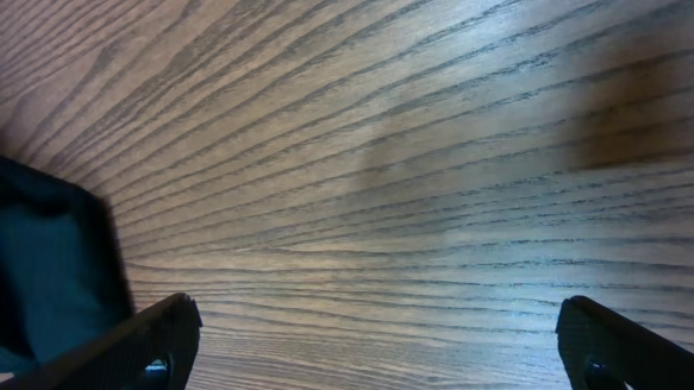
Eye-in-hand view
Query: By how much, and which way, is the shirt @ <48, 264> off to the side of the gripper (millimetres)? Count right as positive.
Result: -220
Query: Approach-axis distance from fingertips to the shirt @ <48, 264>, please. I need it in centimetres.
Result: 13.3
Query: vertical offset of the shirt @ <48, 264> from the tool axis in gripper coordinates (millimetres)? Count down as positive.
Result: 89
